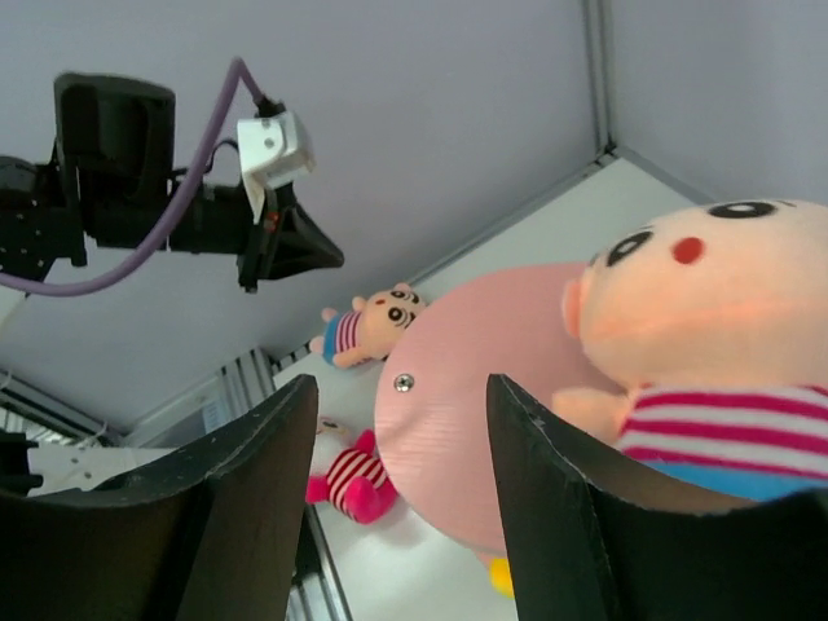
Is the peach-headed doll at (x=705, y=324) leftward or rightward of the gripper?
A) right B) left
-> A
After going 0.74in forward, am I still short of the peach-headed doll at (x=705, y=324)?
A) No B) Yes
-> B
